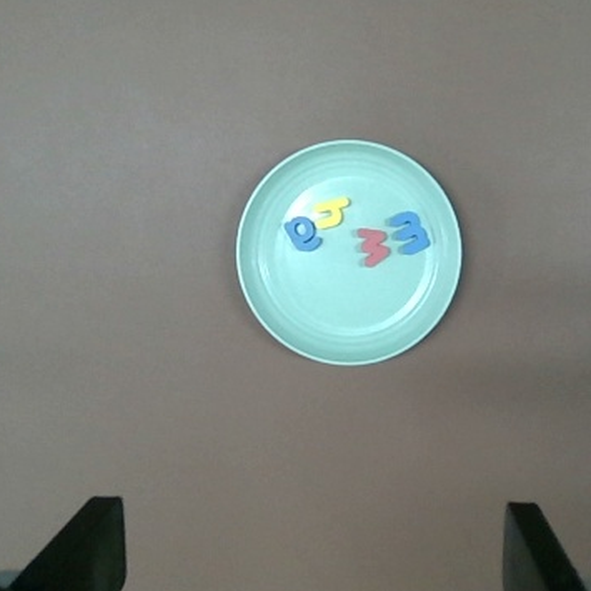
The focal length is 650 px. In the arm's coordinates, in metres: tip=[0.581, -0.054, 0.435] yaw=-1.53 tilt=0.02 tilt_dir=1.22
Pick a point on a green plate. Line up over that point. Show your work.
Green plate: pixel (343, 327)
Going straight down, the gripper lands at: (355, 320)
Error right in the image ≈ -0.011 m
Error up in the image ≈ -0.006 m
Image right, in the arm's axes = (cos(yaw), sin(yaw)) = (cos(-1.53), sin(-1.53)) = (0.041, -0.999)
Image up, in the arm's axes = (-sin(yaw), cos(yaw)) = (0.999, 0.041)
Move = error right × image right + error up × image up = -0.011 × (0.041, -0.999) + (-0.006) × (0.999, 0.041) = (-0.006, 0.011) m
Target = tip + move = (0.581, -0.054) + (-0.006, 0.011) = (0.575, -0.043) m
Distance to move = √((-0.006)² + 0.011²) = 0.013 m
Lined up already (within 0.02 m)? 0.013 < 0.02, so yes
